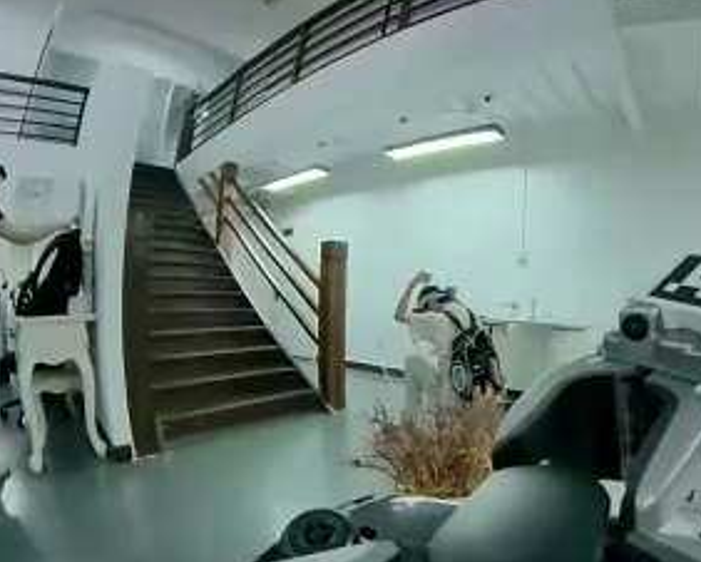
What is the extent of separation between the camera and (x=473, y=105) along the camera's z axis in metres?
3.119

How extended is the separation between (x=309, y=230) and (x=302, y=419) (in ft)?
10.126

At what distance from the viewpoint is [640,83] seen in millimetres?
2095

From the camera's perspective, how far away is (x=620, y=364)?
0.182m

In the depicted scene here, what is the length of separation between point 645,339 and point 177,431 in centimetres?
261.6

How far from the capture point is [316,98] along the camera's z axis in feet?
11.813

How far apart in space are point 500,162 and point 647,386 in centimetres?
361.0

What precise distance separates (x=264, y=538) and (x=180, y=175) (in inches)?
220.48

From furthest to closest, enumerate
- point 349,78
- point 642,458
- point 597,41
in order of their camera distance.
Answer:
point 349,78, point 597,41, point 642,458

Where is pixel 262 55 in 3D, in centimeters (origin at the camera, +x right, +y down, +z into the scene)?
(-116.7, -263.3, 453.5)

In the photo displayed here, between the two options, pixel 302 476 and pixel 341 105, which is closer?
pixel 302 476

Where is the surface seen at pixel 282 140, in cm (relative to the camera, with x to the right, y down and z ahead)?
(-81.6, -158.1, 451.6)

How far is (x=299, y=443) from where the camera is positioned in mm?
2298

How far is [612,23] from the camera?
1485mm

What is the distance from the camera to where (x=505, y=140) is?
3334 mm

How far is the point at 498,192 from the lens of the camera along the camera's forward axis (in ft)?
10.954

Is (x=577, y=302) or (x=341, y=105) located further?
(x=341, y=105)
